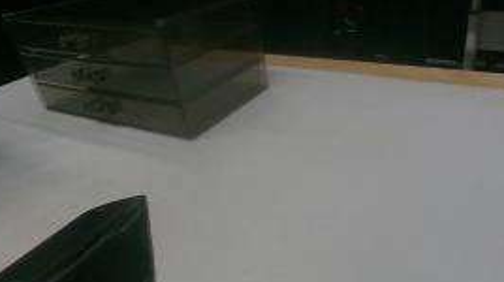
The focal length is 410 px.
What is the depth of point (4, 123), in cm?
45.8
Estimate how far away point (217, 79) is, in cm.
38.9
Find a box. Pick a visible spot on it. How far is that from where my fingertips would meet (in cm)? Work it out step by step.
Where the fingertips would meet: at (341, 213), depth ≈ 11.2 cm
Box: at (141, 61), depth ≈ 35.0 cm
Ahead = object depth − fingertip depth = 35.0 − 11.2 = 23.8 cm
Right of the fingertips ≈ -15.3 cm
Down from the fingertips ≈ -11.7 cm
Straight-line distance = √(ahead² + right² + down²) = √(23.8² + (-15.3)² + (-11.7)²) = 30.6 cm
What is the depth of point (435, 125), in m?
0.360
